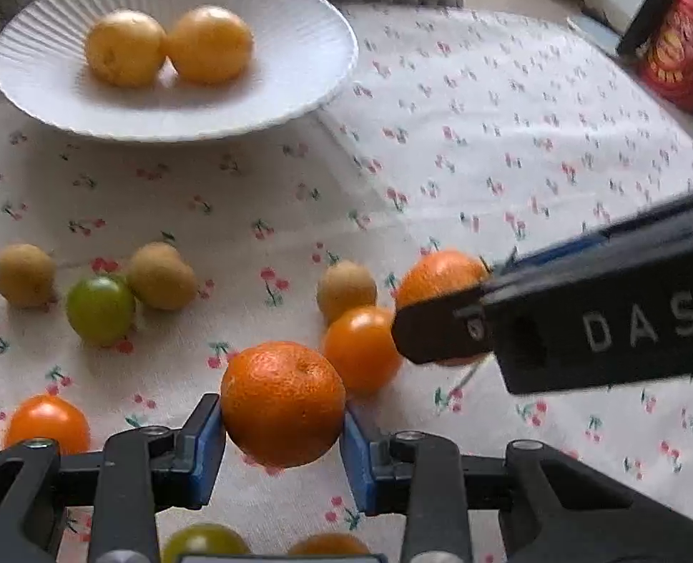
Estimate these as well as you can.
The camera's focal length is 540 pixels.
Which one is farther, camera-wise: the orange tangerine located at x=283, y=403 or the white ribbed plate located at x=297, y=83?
The white ribbed plate.
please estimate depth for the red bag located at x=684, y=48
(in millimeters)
Roughly 1254 mm.
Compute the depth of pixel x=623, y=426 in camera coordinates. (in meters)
Roughly 0.230 m.
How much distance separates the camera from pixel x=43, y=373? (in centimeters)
Roughly 18.2 cm.
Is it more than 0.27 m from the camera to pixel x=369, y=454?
No.
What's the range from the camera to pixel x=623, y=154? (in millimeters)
Roughly 388 mm.
